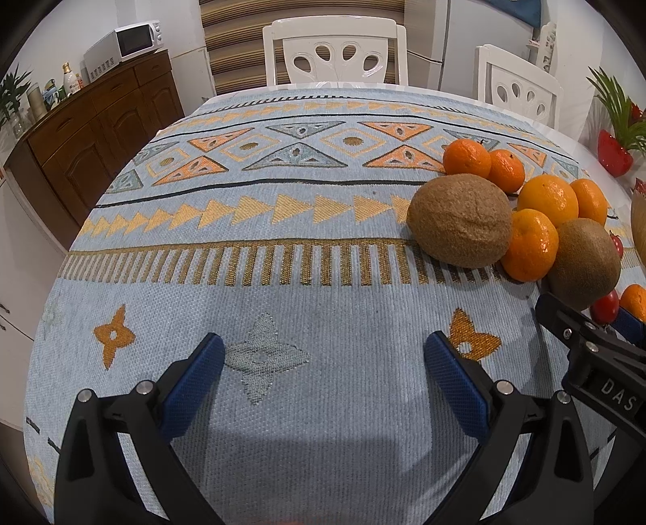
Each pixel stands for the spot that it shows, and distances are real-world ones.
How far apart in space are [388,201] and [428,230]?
0.184 feet

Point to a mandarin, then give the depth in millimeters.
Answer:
[530, 250], 105 millimeters

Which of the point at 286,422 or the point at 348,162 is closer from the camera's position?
the point at 286,422

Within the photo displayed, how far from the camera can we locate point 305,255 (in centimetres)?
14.1

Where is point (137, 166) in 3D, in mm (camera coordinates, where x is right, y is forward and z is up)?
(-222, 219, 120)

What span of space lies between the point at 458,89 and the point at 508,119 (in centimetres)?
73.1

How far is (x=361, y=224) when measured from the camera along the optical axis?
154mm

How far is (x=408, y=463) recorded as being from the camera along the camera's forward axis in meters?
0.08

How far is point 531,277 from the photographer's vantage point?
4.34 inches

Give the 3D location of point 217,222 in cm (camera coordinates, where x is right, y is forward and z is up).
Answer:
(-7.3, 15.9, 3.1)

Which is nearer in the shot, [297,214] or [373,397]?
[373,397]

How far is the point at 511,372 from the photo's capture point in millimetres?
95

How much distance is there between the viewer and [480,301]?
0.398 feet

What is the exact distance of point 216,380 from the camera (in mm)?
102

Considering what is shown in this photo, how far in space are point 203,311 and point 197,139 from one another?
0.23 meters

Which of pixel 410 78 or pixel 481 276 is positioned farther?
pixel 410 78

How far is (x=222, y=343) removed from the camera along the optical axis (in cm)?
10.8

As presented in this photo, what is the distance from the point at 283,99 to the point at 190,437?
374 millimetres
